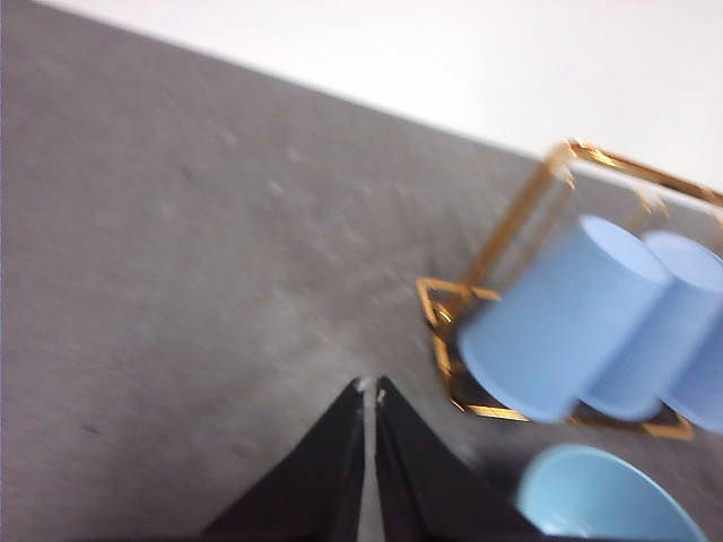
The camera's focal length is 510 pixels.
1. To set a cup down as far from the bowl located at (604, 497) as possible, which side of the image should it go on, left or right?
[A] right
[B] left
[B] left
2. Which half of the photo could you skip when looking for the part of the rack located at (511, 226), left or right?
[A] right
[B] left
[B] left
3. If the rack located at (511, 226) swapped spots with whatever lies at the centre of the frame, would the centre item head right or left?
[A] left
[B] right
[B] right
